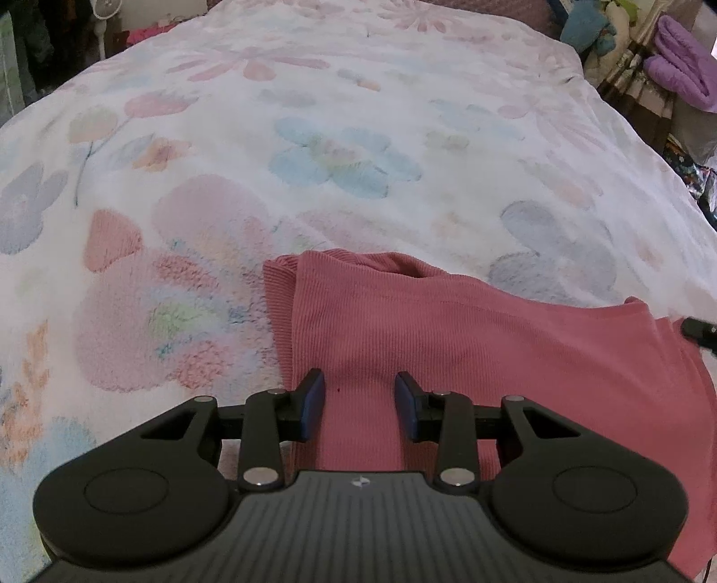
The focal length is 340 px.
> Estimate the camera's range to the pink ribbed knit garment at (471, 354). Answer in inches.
The depth is 6.2 inches.
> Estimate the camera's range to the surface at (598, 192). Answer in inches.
The depth is 15.2 inches.
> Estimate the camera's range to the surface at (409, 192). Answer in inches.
The depth is 11.5 inches.
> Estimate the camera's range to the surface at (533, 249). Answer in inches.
The depth is 11.0 inches.
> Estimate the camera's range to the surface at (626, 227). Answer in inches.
The depth is 13.8 inches.
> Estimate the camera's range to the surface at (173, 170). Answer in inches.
The depth is 9.9 inches.
